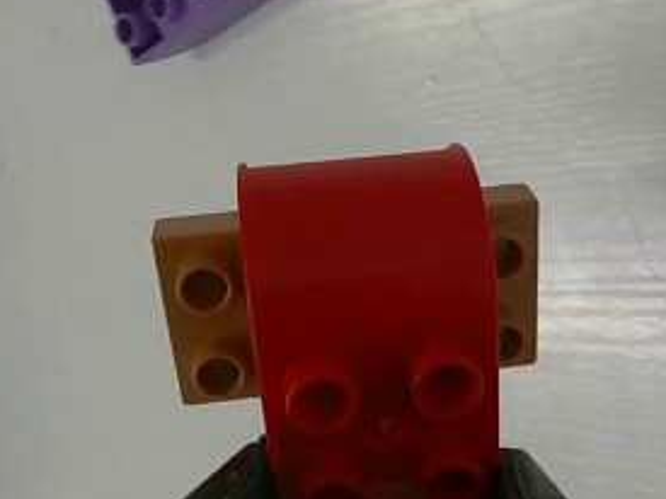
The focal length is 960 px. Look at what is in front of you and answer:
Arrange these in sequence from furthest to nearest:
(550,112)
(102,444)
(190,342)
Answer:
1. (102,444)
2. (550,112)
3. (190,342)

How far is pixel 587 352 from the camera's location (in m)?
0.23

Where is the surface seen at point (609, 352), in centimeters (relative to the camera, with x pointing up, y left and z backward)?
(-2.6, -6.9, -23.1)

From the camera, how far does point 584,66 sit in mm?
218

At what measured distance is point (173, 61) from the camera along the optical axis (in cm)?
30.1

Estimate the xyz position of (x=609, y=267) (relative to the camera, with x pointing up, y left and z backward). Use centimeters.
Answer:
(-0.4, -6.7, -22.6)

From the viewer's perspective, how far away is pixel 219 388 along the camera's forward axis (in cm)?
15.0

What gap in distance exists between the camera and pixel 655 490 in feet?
0.76

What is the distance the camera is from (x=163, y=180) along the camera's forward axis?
0.32m

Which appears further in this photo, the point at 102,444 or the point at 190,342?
the point at 102,444

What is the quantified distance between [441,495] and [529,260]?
0.125 feet

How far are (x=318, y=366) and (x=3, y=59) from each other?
265 millimetres

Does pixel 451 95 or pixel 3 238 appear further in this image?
pixel 3 238

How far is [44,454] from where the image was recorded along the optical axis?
1.342 ft

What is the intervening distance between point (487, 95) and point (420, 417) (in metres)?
0.12

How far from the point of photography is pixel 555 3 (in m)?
0.22

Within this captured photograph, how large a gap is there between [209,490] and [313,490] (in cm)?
1.7
